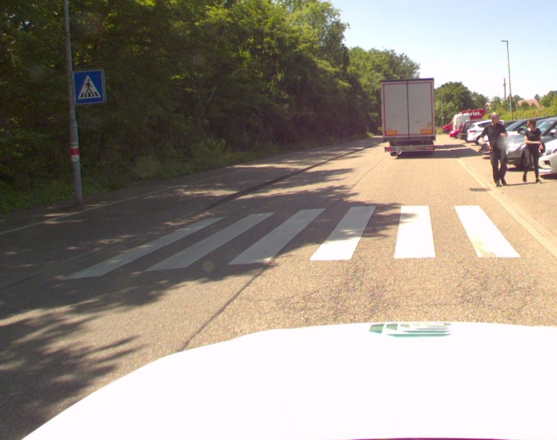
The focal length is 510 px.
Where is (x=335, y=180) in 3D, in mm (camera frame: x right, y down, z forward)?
(1773, -1152, 15589)

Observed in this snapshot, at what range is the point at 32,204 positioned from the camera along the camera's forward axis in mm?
13881

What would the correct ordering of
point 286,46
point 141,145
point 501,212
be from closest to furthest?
point 501,212 → point 141,145 → point 286,46

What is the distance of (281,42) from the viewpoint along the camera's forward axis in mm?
39244

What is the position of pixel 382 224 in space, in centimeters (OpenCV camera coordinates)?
(166, 9, 804)

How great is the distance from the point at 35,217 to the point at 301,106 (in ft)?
101

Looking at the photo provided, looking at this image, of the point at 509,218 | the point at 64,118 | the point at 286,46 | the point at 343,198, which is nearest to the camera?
the point at 509,218

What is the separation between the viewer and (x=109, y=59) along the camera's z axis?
61.7 feet

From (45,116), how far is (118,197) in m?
3.68

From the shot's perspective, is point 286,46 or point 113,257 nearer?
point 113,257

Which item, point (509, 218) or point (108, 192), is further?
point (108, 192)

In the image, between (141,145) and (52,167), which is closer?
(52,167)

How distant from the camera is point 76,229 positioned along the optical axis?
421 inches

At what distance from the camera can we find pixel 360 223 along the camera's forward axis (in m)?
8.30

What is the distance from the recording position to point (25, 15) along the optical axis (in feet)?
45.5

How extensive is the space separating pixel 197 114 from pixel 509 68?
2680cm

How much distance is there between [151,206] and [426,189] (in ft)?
21.4

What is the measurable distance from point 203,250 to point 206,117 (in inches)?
866

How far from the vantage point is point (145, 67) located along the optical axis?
20.9 meters

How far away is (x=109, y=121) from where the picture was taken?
18.9m

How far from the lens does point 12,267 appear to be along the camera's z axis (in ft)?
26.6

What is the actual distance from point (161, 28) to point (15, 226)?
38.9 ft

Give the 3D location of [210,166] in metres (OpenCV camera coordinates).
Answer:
(-2.82, -2.41, 23.90)
